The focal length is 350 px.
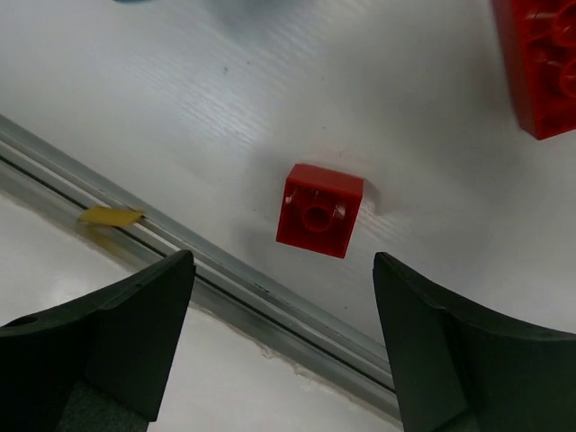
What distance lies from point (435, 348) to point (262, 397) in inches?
7.58

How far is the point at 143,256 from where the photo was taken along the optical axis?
0.210 m

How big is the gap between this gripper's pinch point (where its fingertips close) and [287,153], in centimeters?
4.8

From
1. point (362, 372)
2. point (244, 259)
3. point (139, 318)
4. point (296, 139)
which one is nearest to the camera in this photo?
point (139, 318)

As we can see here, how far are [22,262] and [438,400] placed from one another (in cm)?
25.6

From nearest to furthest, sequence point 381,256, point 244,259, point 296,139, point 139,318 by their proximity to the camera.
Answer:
1. point 139,318
2. point 381,256
3. point 296,139
4. point 244,259

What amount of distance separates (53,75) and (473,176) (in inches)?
7.81

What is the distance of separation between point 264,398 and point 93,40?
0.755 ft

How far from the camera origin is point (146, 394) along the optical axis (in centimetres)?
10.3

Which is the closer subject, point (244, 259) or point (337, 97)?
point (337, 97)

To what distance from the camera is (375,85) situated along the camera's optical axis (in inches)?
5.54

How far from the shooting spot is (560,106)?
0.113 meters

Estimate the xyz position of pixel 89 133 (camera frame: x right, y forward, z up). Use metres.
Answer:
(-0.105, 0.177, 0.040)

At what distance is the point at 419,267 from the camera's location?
17.6 cm

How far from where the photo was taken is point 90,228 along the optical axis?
0.687ft

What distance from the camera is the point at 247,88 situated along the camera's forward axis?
15.1 cm

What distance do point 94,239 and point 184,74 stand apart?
0.117m

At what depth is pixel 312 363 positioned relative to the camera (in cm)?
21.9

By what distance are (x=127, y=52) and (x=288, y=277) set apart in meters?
0.134

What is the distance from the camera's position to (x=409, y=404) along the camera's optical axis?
0.100 metres

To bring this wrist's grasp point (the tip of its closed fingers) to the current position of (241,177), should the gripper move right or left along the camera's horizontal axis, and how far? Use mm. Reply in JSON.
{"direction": "left", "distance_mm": 20}

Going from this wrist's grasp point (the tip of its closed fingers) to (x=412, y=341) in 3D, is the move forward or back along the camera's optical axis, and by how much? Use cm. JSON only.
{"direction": "back", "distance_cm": 5.2}

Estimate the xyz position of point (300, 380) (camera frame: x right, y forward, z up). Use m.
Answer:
(0.003, 0.222, -0.105)

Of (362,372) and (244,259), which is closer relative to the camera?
(244,259)

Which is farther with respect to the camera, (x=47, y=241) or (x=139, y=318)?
(x=47, y=241)

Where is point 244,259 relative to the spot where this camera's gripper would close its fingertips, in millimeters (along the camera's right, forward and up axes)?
(-23, 46, -6)

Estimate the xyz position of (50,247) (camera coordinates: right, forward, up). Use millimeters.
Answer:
(-149, 212, -20)
